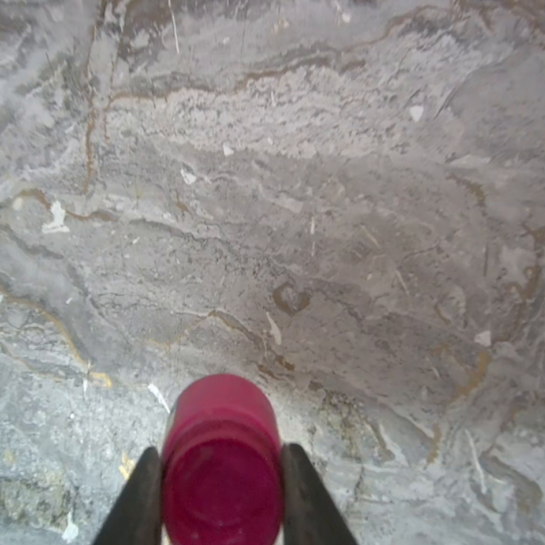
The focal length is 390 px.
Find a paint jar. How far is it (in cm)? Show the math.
Location: (223, 480)
Endpoints: (163, 476), (280, 473)
Apparent span = √((280 − 163)² + (476 − 473)²) = 117 px
True span ≈ 2.5 cm
Distance = focal length × true span / apparent span = 390 × 2.5 / 117 = 8.3 cm
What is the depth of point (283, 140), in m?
0.158
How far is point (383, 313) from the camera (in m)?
0.152
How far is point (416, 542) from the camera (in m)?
0.147
